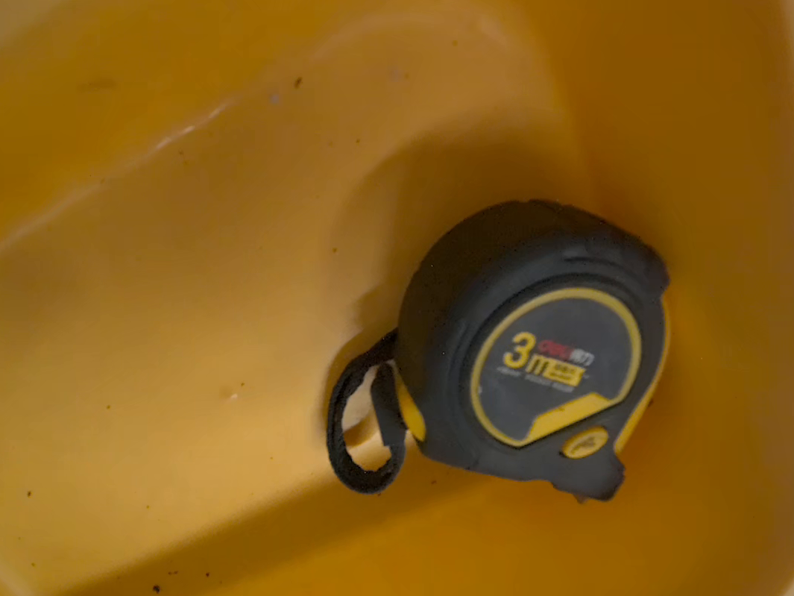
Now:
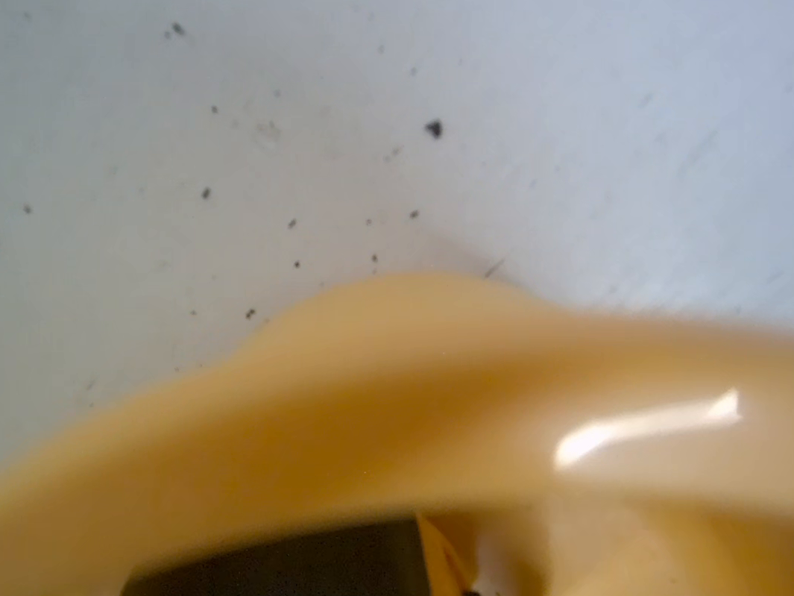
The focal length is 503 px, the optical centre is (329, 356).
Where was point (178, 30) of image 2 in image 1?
out of view
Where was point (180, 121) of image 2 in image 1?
out of view
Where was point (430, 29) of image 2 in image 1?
out of view
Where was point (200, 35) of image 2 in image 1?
out of view
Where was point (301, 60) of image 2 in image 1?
out of view
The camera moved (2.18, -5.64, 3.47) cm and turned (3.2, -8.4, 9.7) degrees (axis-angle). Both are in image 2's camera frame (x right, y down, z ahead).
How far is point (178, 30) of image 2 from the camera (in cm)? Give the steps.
Match in image 1: out of view, so can't triangulate
Depth: about 7.2 cm
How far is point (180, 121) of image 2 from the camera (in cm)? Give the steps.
Match in image 1: out of view, so can't triangulate
Depth: about 7.6 cm
